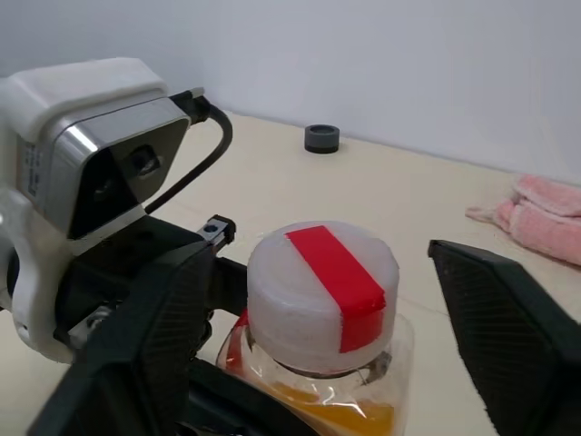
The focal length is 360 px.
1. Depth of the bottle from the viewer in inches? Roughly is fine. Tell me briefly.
The distance between the lens and the bottle is 3 inches.
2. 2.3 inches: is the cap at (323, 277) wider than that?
No
